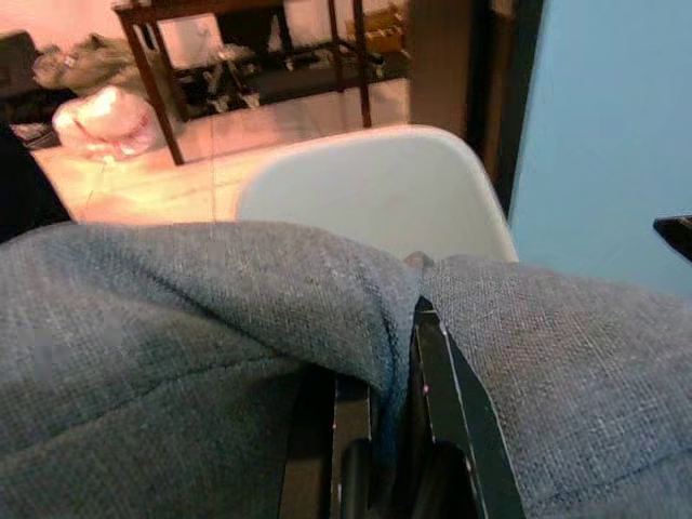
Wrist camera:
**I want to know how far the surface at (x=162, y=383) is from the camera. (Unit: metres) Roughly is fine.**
0.07 metres.

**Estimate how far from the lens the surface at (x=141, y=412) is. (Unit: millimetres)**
71 millimetres.

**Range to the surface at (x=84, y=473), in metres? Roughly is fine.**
0.07 metres.

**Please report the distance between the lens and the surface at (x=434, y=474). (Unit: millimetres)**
67 millimetres.

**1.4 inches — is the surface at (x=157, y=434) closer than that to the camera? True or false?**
False.

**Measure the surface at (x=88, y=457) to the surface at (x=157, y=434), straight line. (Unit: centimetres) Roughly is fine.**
1 centimetre.

